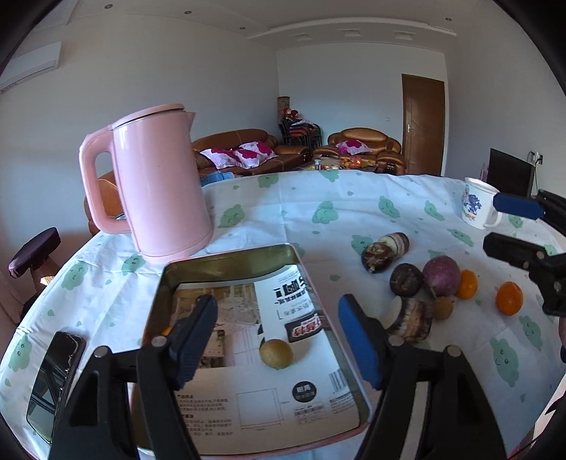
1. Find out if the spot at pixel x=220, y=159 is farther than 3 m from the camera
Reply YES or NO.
NO
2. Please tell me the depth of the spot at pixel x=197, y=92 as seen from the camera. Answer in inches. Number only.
91.3
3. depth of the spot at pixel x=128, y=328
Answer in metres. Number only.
0.191
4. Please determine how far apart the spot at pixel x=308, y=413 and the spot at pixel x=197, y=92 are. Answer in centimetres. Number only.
329.8
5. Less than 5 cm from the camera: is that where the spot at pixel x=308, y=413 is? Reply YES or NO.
NO
